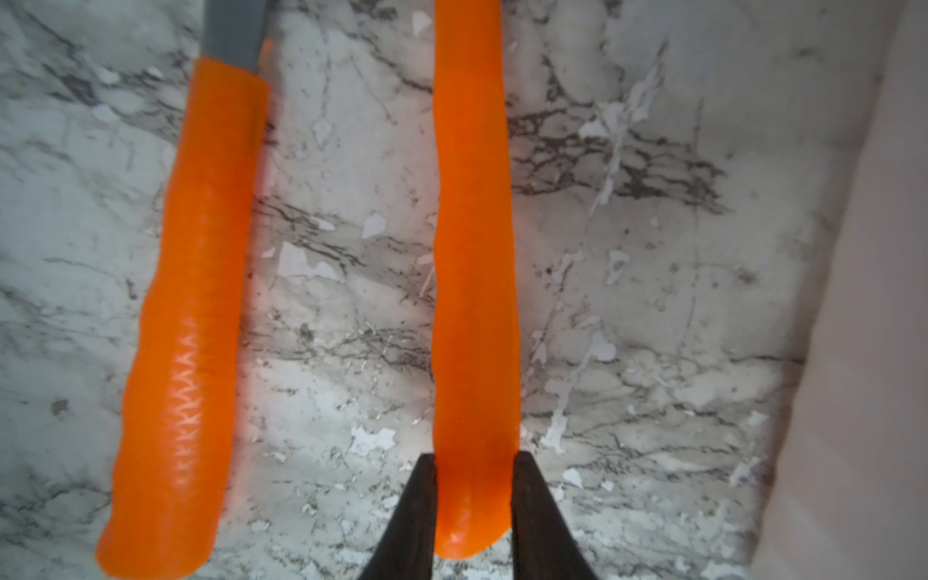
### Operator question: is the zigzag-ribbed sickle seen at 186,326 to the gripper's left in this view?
yes

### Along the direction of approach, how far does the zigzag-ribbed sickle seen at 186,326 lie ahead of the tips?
0.3 in

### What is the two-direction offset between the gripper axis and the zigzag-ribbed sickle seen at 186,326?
2.9 in to the left, 1.7 in up

